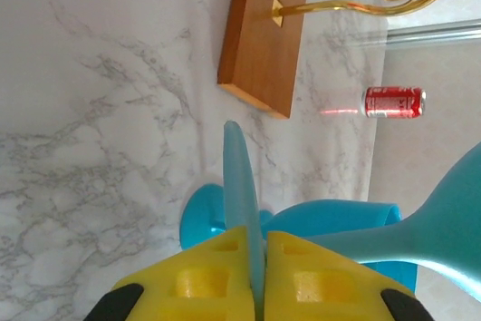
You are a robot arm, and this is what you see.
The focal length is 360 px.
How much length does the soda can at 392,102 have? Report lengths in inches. It measures roughly 4.5 in.
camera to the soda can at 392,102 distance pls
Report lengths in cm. Close to 70.5 cm.
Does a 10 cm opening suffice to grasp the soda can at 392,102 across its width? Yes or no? Yes.
